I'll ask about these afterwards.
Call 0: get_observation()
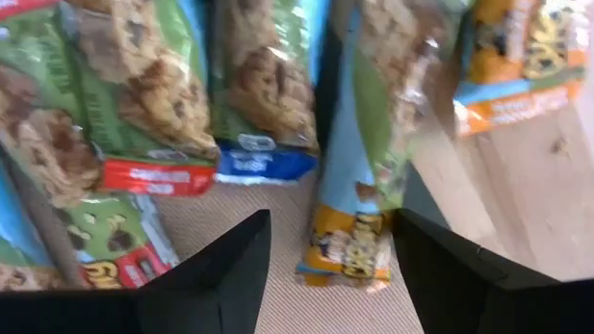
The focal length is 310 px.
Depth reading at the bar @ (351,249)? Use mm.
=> 112 millimetres.
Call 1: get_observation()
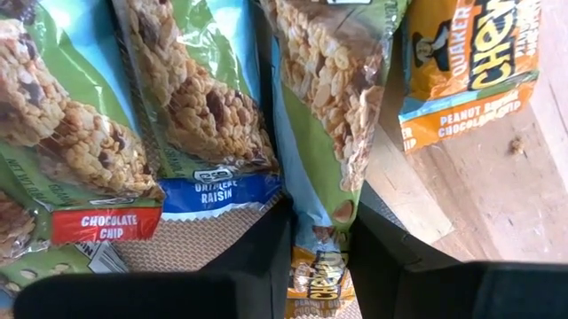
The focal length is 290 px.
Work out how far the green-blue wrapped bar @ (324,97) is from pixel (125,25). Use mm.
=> 50 millimetres.
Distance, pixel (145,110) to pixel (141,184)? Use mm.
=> 22 millimetres.
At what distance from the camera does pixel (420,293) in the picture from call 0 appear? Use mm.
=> 84 millimetres.
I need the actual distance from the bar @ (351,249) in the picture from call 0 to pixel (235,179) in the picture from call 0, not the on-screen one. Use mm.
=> 48 millimetres.
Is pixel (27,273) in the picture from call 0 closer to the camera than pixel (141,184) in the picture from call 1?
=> No.
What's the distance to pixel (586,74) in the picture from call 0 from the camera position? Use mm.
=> 107 millimetres.
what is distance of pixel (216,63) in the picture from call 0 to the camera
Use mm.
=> 92 millimetres.
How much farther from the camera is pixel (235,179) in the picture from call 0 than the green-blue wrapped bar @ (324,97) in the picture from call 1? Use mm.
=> 34 millimetres.
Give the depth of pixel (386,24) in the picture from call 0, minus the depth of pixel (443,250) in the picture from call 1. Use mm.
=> -47 millimetres.
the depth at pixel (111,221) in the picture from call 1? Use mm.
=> 87 millimetres.
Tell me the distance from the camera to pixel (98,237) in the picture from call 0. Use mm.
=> 101 millimetres.
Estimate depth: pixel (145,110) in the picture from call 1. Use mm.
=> 80 millimetres.
